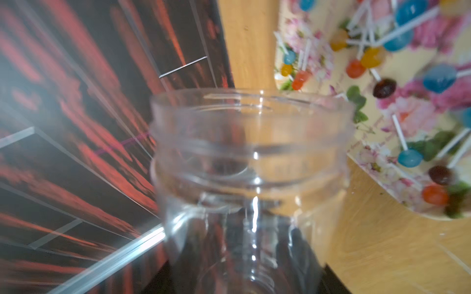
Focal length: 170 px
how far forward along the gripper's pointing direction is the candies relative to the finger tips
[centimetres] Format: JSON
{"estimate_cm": 7.2}

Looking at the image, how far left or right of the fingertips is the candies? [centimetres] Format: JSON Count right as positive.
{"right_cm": 10.2}

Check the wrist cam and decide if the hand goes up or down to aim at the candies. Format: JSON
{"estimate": "up"}

